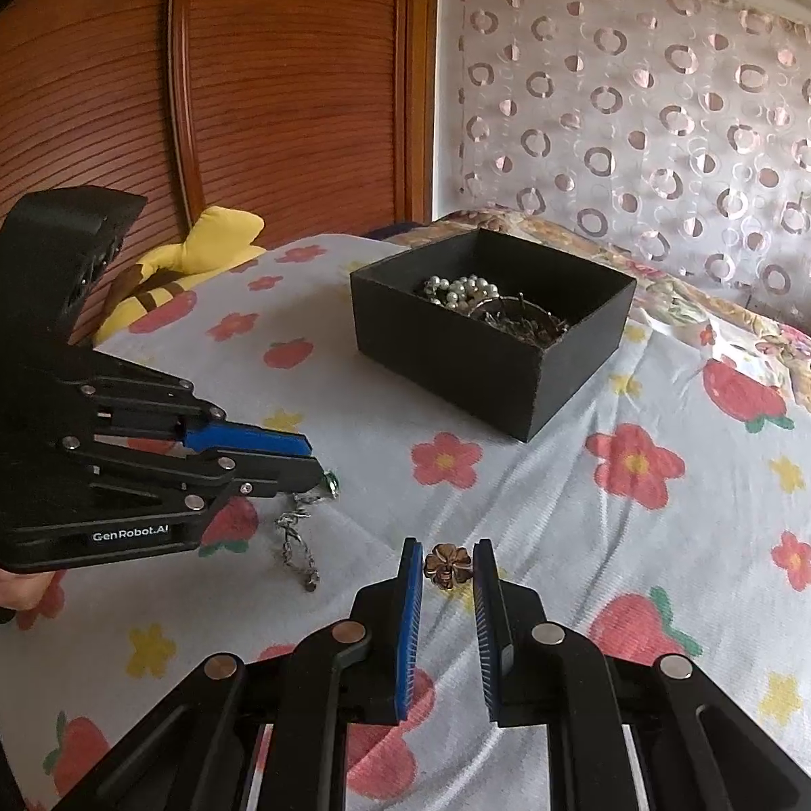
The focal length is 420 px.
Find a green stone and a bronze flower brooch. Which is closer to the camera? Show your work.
Green stone: pixel (332, 478), depth ≈ 18.7 cm
Bronze flower brooch: pixel (448, 566), depth ≈ 12.4 cm
Compare the depths: 12.4 < 18.7
Closer: bronze flower brooch
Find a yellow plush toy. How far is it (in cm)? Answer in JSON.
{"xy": [193, 261], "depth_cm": 55.3}
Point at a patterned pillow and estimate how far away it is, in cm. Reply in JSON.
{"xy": [799, 357], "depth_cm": 79.3}
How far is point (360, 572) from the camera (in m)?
0.157
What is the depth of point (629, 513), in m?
0.178
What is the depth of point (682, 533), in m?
0.170
